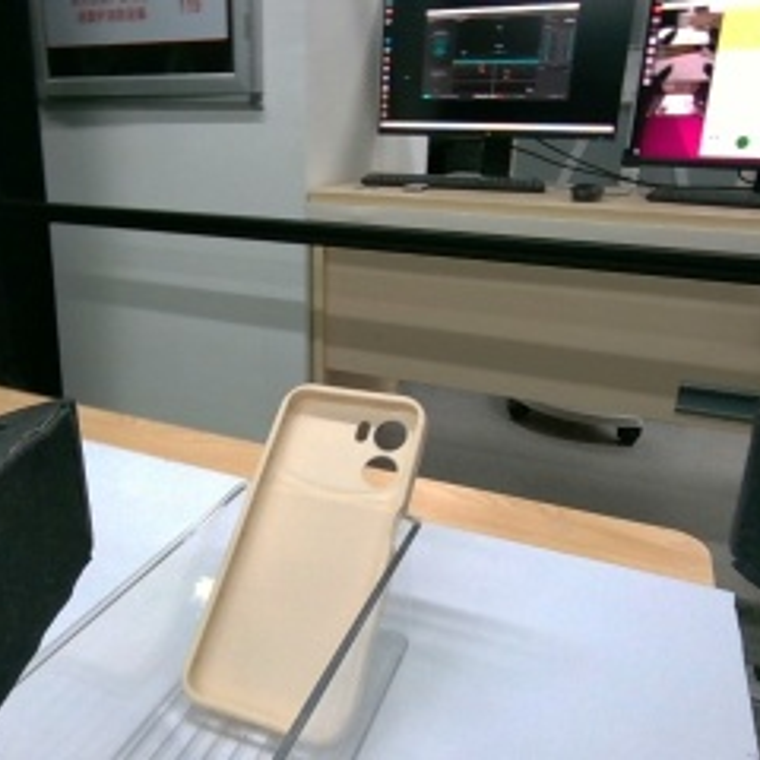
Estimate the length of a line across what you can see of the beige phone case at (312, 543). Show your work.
Physical span ≈ 16.6 cm
Edges: (248, 719), (367, 395)
Span in the image = √((367 − 248)² + (719 − 395)²) = 345 px
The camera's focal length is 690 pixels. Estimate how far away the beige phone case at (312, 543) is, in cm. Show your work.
Depth = focal length × physical span / span in the image = 690 × 16.6 / 345 = 33.2 cm
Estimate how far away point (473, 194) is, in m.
1.531
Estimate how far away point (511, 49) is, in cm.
165.5
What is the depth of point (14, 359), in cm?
168.2
